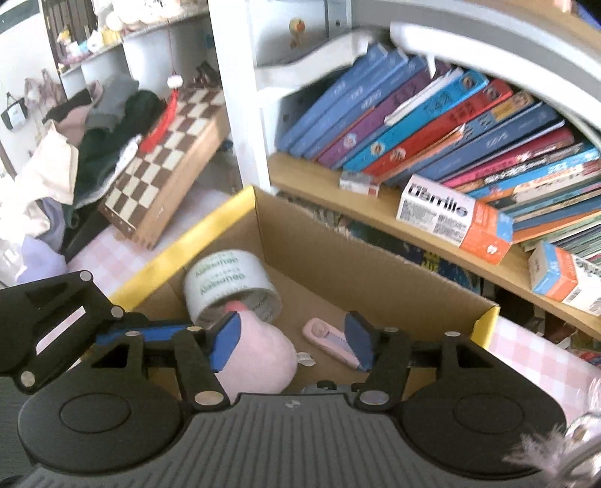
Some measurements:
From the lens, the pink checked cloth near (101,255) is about 0.38 m away.
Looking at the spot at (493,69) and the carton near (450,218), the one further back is the carton near (450,218).
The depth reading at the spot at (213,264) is 0.22 m.
